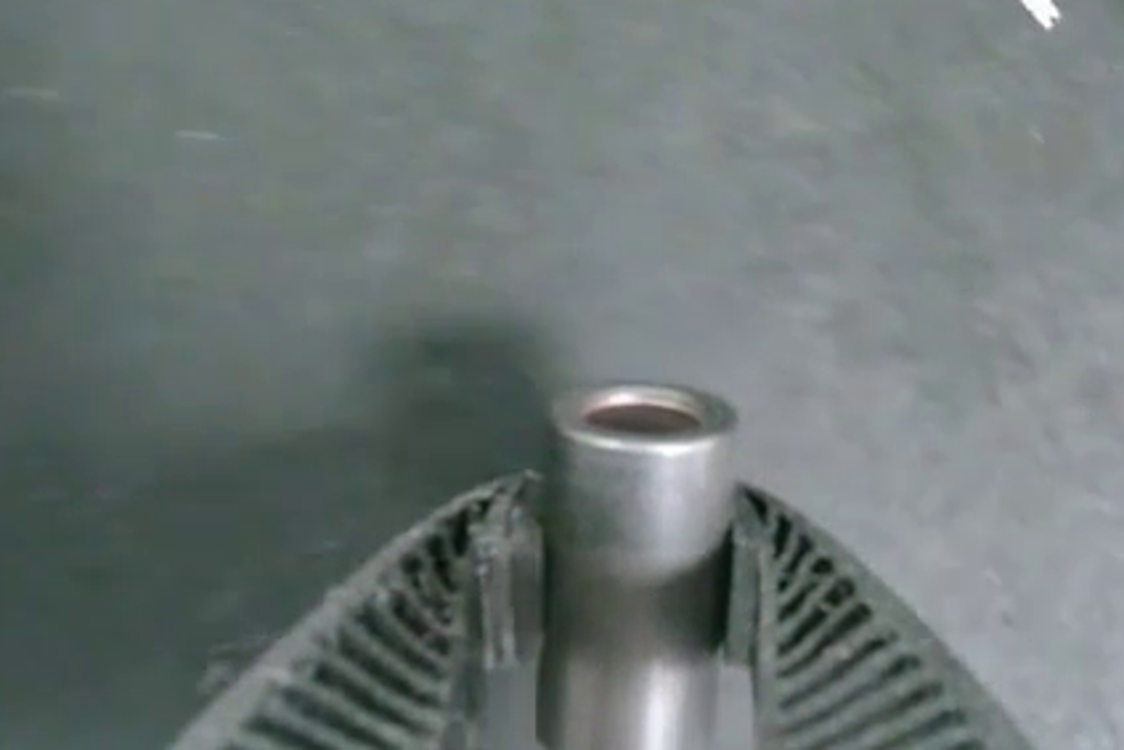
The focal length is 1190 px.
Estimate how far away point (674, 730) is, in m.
0.122
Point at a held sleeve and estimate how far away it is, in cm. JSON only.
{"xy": [640, 594], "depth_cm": 11.6}
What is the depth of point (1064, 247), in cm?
16.3
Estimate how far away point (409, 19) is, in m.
0.157
